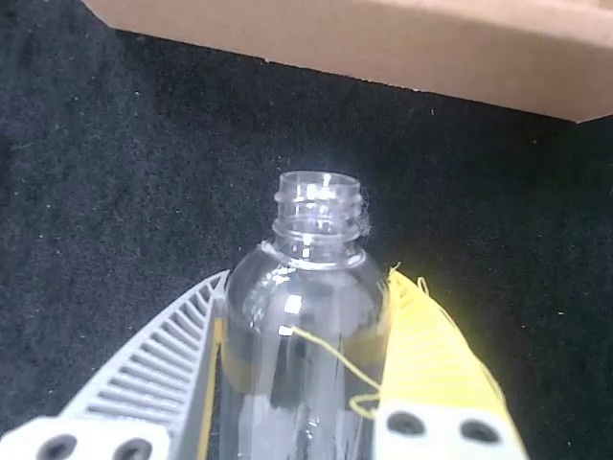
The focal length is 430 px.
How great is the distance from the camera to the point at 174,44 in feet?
0.516

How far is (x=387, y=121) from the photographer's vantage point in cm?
15.6

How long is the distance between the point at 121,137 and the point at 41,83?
0.116 feet

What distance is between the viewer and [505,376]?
0.498 feet

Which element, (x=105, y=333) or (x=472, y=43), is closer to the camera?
(x=472, y=43)

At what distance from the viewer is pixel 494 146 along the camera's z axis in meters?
0.155

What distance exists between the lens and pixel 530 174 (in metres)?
0.155

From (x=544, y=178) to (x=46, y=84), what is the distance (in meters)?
0.182

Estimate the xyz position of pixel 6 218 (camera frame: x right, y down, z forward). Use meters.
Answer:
(-0.107, -0.005, 0.155)

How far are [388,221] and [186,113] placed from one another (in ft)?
0.270

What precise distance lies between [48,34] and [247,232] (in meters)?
0.103

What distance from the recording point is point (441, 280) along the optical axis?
153mm

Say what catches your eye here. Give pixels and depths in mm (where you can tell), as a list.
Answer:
- clear bottle (317,220)
- box wall (384,38): 118 mm

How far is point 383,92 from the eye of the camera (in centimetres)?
15.6

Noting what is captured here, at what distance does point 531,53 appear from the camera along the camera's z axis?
0.108 meters

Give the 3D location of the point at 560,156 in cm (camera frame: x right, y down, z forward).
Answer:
(9.1, -2.7, 15.5)

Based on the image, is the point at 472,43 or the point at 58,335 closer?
the point at 472,43
